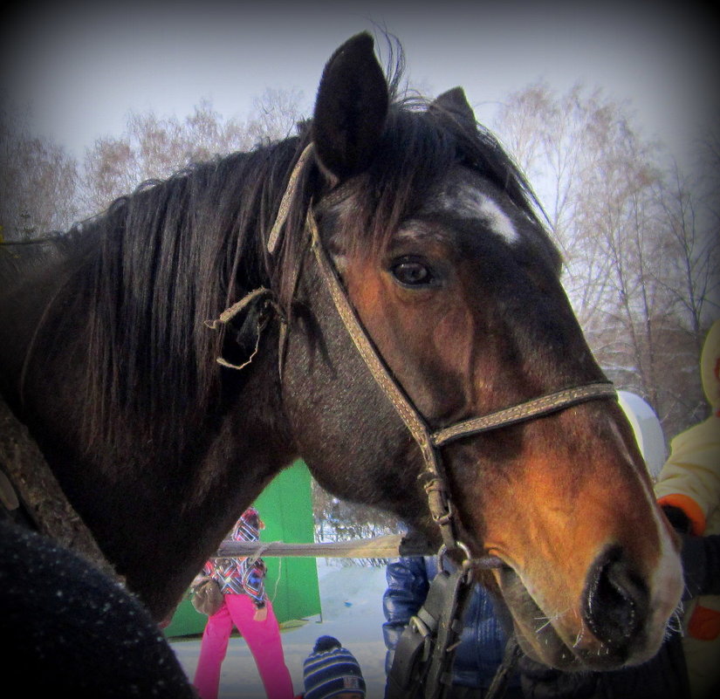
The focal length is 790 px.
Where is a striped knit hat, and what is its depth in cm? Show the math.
Location: (331, 671)
Opposite edges: (312, 649), (362, 696)
Span in the image = sqrt((362 - 312)**2 + (696 - 649)**2) = 69 px
Actual span ~ 21.0 cm
Depth = focal length * actual span / span in the image = 790 * 21.0 / 69 = 240.4 cm
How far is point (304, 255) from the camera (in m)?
1.374
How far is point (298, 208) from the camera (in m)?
1.378
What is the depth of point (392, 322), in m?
1.296
